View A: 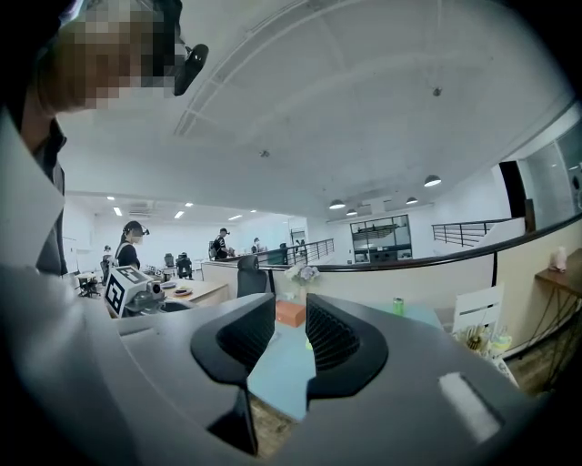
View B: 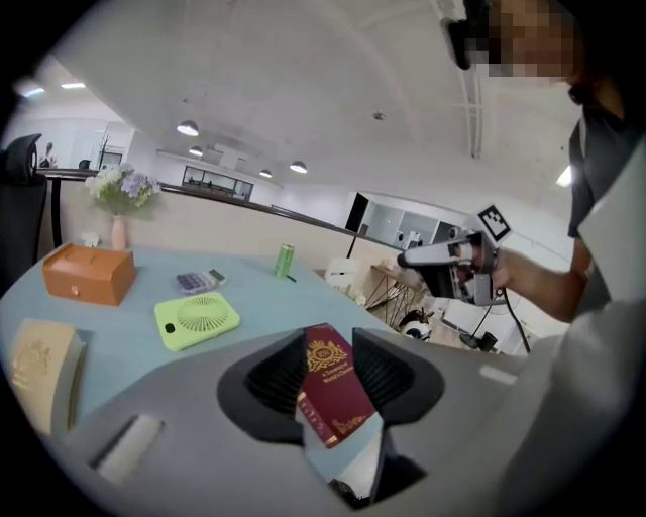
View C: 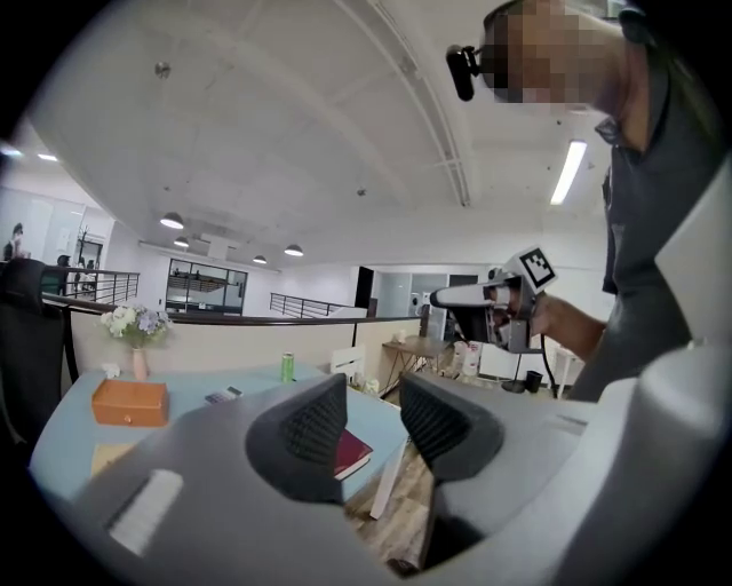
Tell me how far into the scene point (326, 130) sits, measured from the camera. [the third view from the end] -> ~8.8 feet
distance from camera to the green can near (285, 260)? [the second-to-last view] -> ~2.0 feet
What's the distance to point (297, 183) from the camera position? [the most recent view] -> ~10.8 feet
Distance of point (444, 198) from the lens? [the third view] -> ~11.0 feet
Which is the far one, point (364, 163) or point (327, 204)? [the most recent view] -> point (327, 204)
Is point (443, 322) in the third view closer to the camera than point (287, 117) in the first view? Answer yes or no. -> no
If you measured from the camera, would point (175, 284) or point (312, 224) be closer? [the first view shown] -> point (175, 284)
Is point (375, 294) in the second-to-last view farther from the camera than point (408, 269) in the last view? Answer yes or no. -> no
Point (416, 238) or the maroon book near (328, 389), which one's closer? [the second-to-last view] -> the maroon book near (328, 389)
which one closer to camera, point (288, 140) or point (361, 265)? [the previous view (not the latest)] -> point (361, 265)
